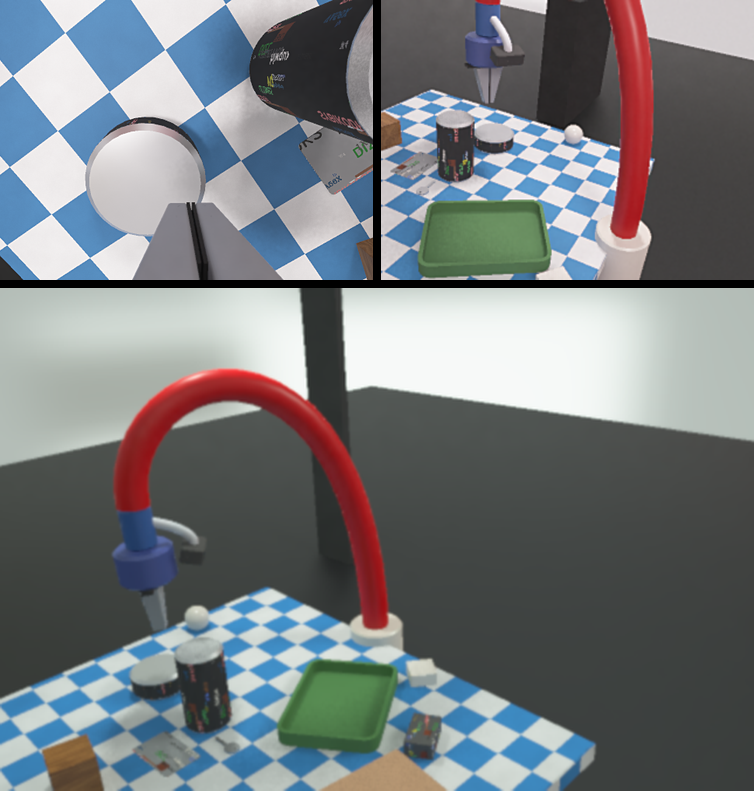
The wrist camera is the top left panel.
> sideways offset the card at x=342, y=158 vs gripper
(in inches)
5.1 in right, approximately.
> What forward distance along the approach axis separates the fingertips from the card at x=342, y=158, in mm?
113 mm more.
